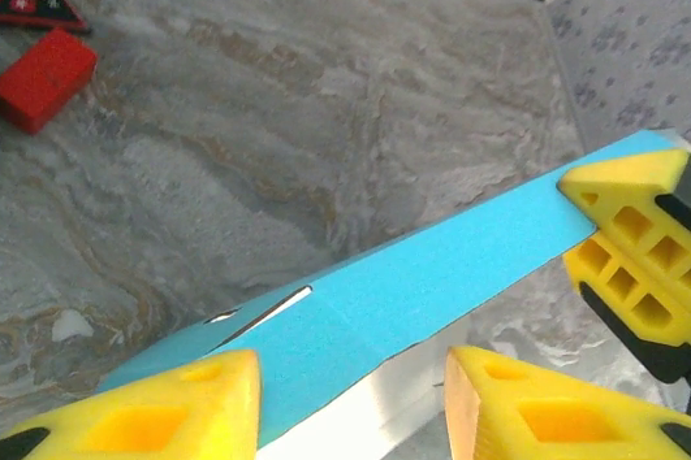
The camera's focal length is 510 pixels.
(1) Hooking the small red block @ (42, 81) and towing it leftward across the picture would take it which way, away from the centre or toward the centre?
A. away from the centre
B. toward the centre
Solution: A.
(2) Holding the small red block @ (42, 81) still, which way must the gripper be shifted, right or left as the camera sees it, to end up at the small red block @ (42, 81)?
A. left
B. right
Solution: A.
